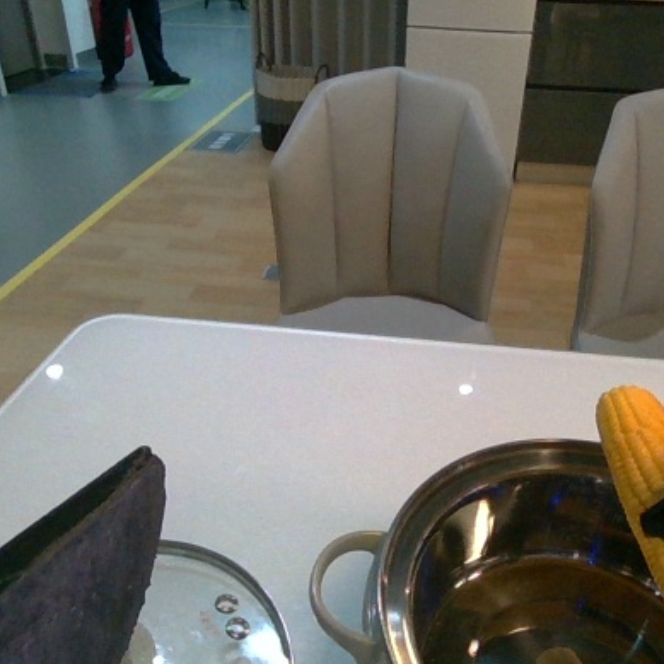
> How far is the corn at <649, 454> in front of your fingers, counting only the direction they point (meters)? Roughly is fine.
About 0.18 meters
> Is the corn at <649, 454> on the left or right of the gripper as seen in the photo?
Right
